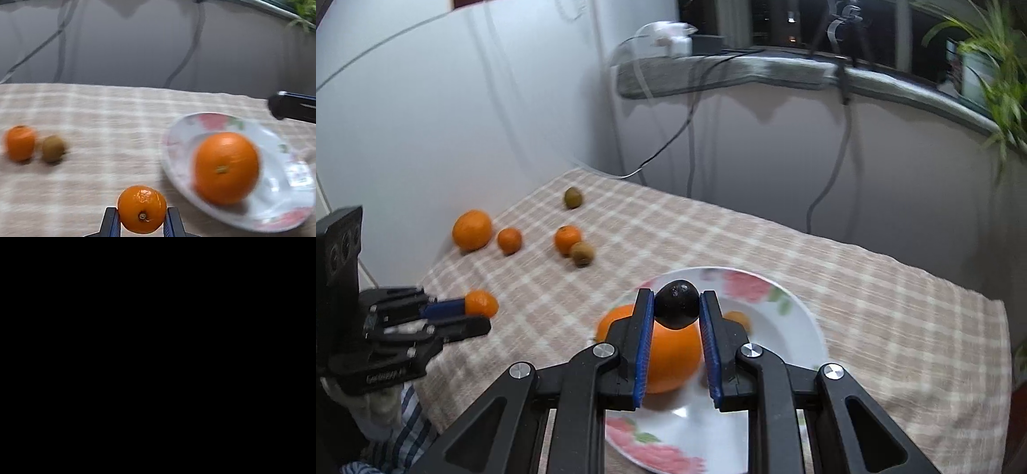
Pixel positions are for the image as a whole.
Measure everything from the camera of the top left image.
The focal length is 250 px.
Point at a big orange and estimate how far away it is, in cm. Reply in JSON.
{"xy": [226, 167], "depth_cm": 18.4}
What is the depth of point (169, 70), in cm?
54.7
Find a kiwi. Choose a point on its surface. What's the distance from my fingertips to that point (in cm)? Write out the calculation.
Where the fingertips would meet: pixel (140, 215), depth ≈ 13.1 cm
Kiwi: pixel (53, 149), depth ≈ 23.6 cm
Ahead = object depth - fingertip depth = 23.6 - 13.1 = 10.5 cm
Right of the fingertips ≈ -8.6 cm
Down from the fingertips ≈ -3.6 cm
Total distance = √(ahead² + right² + down²) = √(10.5² + (-8.6)² + (-3.6)²) = 14.0 cm
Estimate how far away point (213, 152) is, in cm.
19.2
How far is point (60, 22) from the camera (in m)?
0.436
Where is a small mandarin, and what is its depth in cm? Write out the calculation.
Position in the image: (142, 209)
Edge pixels: (116, 204), (165, 214)
Apparent size = √((165 - 116)² + (214 - 204)²) = 50 px
Real size ≈ 2.3 cm
Depth = focal length · real size / apparent size = 250 · 2.3 / 50 = 11.5 cm
